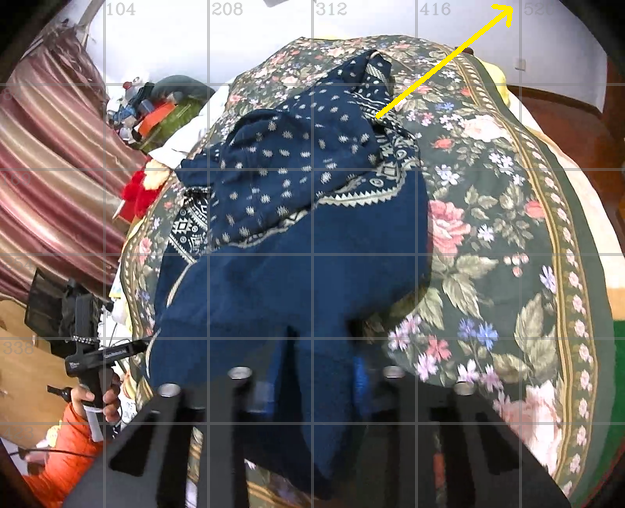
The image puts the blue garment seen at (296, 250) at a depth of 15.0 cm.
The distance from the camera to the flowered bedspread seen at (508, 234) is 13.5 cm.
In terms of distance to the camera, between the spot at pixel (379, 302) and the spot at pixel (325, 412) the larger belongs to the spot at pixel (379, 302).
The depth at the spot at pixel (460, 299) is 13.0 cm.
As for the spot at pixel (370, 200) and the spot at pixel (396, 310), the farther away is the spot at pixel (370, 200).
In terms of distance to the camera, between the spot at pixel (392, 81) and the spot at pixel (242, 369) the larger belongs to the spot at pixel (392, 81).
